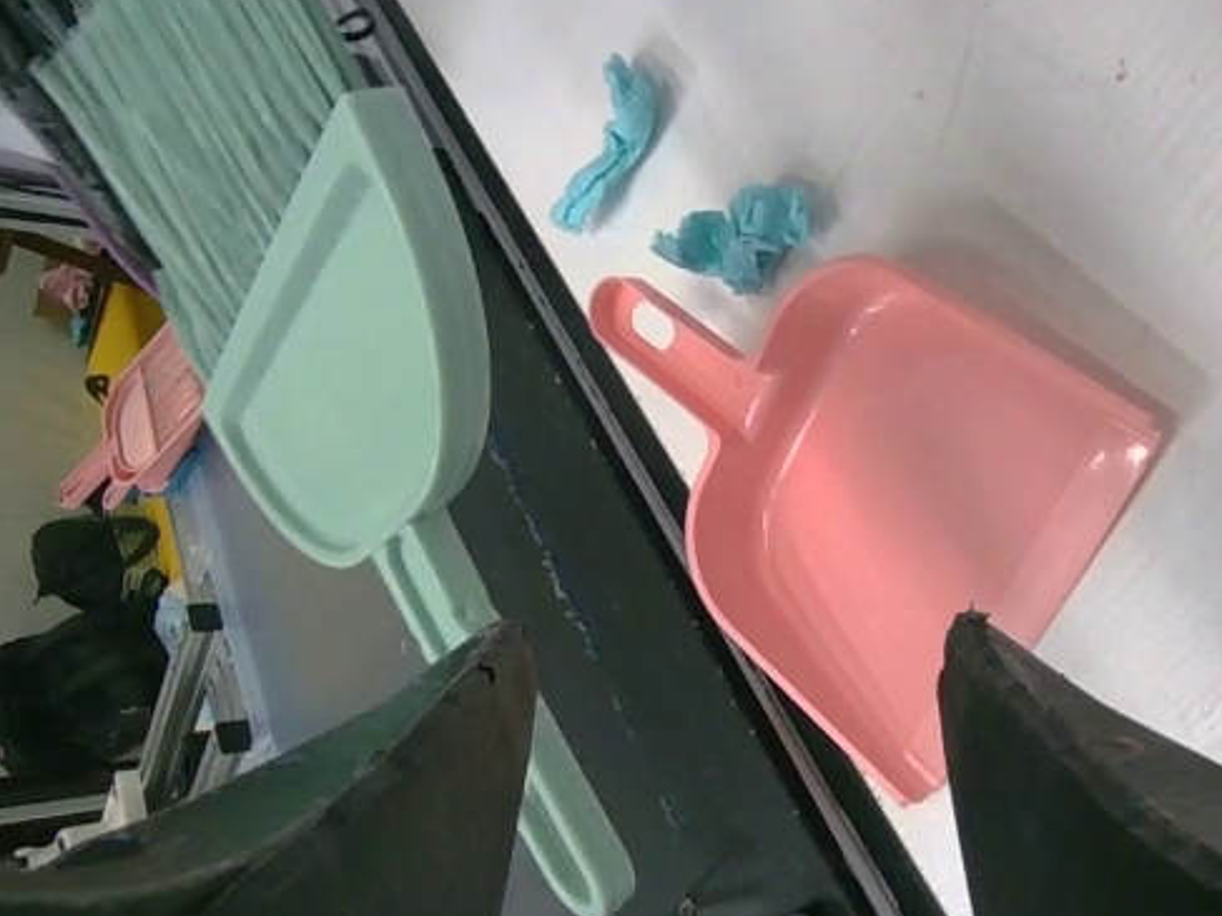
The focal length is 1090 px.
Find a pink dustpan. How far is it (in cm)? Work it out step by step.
Location: (924, 460)
Edge pixels: (716, 613), (934, 291)
Apparent size = √((934 − 716)² + (613 − 291)²) = 389 px
Physical size ≈ 13.3 cm
Distance from the camera = focal length × physical size ÷ apparent size = 1090 × 13.3 ÷ 389 = 37.3 cm
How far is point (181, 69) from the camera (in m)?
0.188
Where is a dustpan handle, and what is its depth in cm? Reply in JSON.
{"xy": [693, 370], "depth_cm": 39.0}
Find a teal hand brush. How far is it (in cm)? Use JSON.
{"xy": [267, 164], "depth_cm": 18.2}
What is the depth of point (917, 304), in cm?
34.7
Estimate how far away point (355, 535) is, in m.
0.214
